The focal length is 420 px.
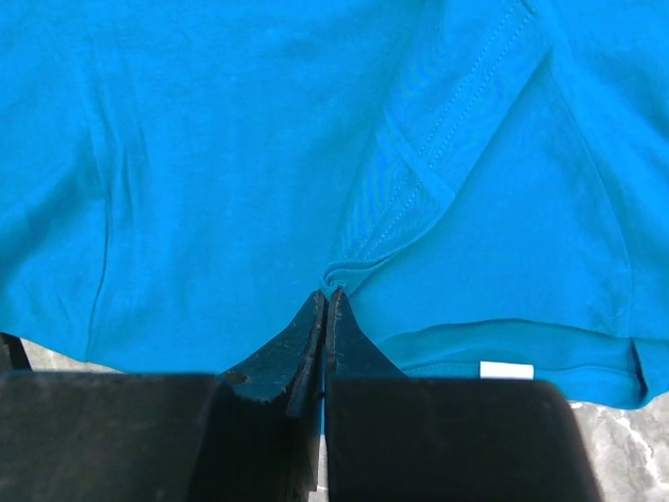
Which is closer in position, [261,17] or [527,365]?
[261,17]

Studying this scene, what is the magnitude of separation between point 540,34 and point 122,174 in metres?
0.201

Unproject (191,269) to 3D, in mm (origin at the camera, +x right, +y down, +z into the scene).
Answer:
(-70, 9, 206)

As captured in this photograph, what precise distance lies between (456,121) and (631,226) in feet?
0.325

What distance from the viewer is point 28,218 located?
19.8cm

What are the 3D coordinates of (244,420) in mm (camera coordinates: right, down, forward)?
(-9, 17, 43)

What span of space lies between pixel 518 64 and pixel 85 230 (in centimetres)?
21.5

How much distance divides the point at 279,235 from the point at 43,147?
4.52 inches

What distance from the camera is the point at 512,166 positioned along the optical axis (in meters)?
0.197

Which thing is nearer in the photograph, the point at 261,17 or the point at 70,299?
the point at 261,17

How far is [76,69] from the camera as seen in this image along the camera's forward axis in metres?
0.188

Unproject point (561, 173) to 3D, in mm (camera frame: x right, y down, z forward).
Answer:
(108, -37, 196)

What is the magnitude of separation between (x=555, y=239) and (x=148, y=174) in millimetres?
199

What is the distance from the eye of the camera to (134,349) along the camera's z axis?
8.41 inches

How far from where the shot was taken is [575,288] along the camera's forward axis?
8.02 inches

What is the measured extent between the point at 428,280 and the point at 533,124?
0.289 ft

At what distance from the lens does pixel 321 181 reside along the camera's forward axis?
200 millimetres

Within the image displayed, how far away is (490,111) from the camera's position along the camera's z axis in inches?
7.43

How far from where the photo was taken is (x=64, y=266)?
0.666 ft

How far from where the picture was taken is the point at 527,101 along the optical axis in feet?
0.625
